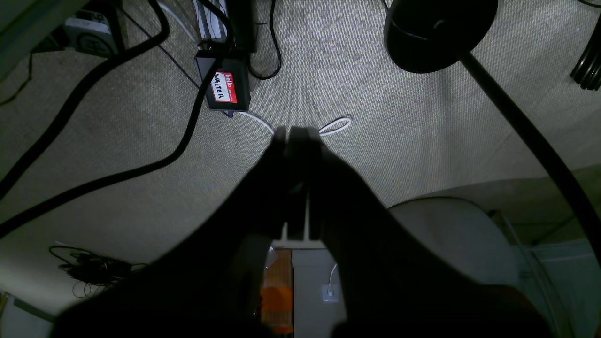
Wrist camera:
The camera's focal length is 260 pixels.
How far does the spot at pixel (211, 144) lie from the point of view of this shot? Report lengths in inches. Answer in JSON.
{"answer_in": 30.9}
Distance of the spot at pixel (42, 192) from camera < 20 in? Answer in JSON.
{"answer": false}
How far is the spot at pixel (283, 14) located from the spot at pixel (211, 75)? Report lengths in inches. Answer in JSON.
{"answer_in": 7.8}
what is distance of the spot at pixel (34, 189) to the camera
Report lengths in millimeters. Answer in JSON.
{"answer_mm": 918}
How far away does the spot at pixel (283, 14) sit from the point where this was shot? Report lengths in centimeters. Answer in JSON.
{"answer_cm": 52.5}
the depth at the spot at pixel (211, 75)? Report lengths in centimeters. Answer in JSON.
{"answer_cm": 55.6}
